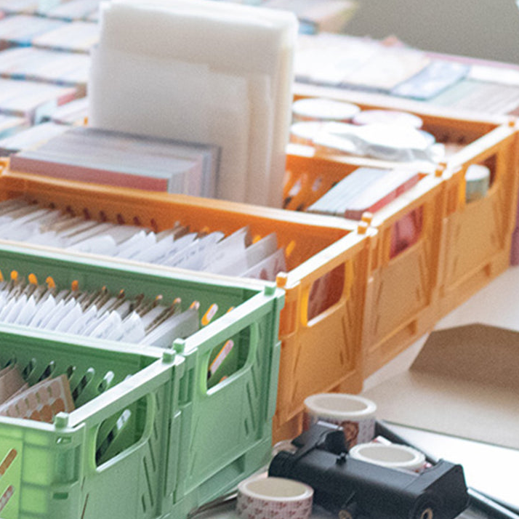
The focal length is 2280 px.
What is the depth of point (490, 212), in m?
1.496
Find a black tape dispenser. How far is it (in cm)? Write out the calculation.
Location: (373, 485)
Opposite edges: (275, 454), (458, 513)
Size in pixels = sqrt((458 - 275)^2 + (513 - 454)^2) = 192 px
Physical size: about 9.5 cm
Depth = focal length * physical size / size in pixels = 2280 * 9.5 / 192 = 112.8 cm
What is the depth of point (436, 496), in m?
1.115
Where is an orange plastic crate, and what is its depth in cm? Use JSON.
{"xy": [303, 283], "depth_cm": 119.8}
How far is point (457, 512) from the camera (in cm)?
113.3
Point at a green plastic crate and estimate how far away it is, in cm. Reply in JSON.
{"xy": [202, 408], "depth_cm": 111.5}
